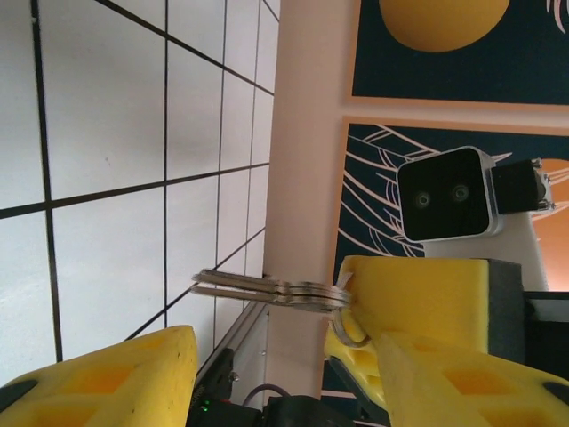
Q1. Does the camera see the spot at pixel 328,381 at a greater distance than the spot at pixel 300,296?
A1. yes

Q2. Could you estimate how far the spot at pixel 279,314 is from the camera? In cm, please.
A2. 64.9cm

Q3. How far away from the viewer does the spot at pixel 435,120 sit? In cm, please.
A3. 53.7cm

Q4. Straight-line distance, the spot at pixel 328,381 to the spot at pixel 435,120? In cm, please.
A4. 49.3cm

Q5. From where this photo was taken, how far away is the spot at pixel 372,242? In cm, please.
A5. 58.9cm

Q6. How far does the camera sit from the spot at pixel 330,28? In cm, please.
A6. 53.9cm

